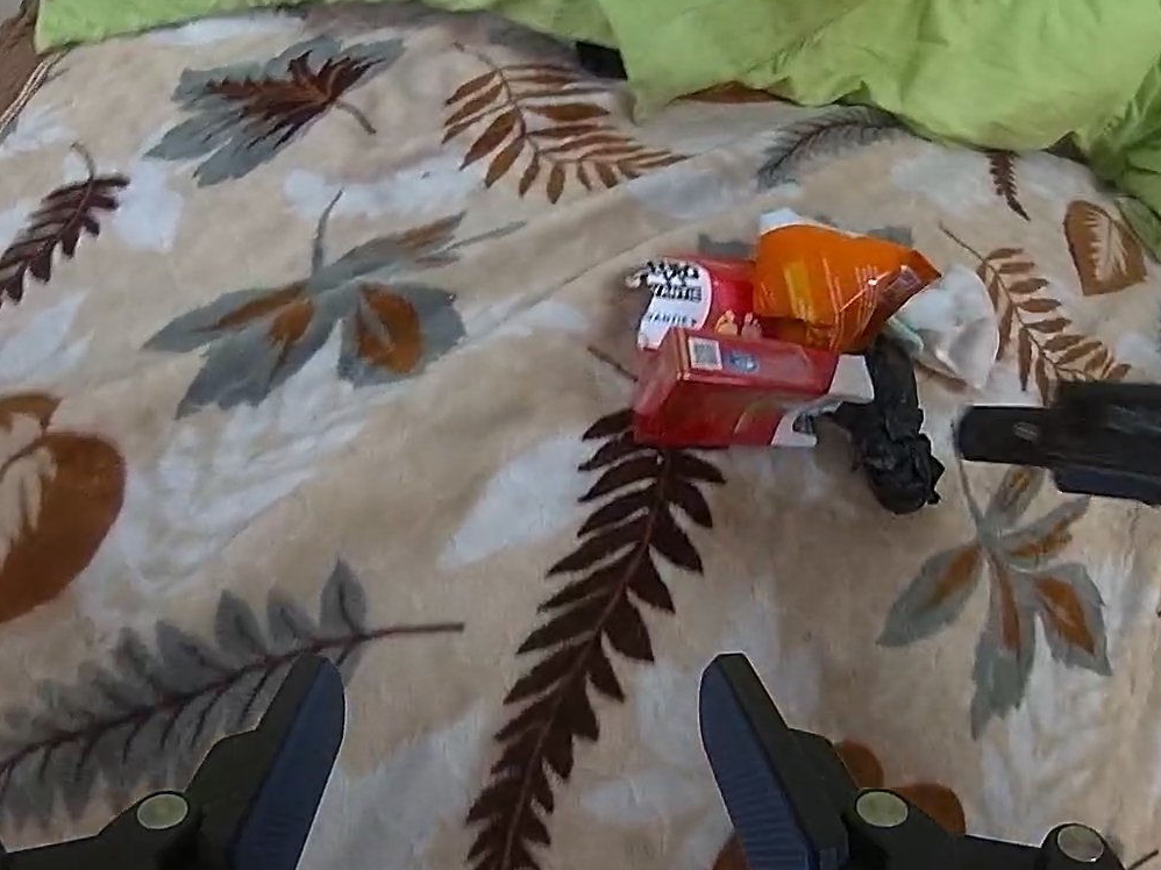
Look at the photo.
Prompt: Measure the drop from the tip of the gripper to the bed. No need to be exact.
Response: approx. 5 in

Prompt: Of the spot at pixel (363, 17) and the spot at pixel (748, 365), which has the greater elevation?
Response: the spot at pixel (748, 365)

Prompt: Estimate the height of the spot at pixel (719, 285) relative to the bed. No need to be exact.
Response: approx. 1 in

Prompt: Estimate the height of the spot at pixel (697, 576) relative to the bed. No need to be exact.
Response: approx. 0 in

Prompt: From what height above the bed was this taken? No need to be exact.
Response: approx. 10 in

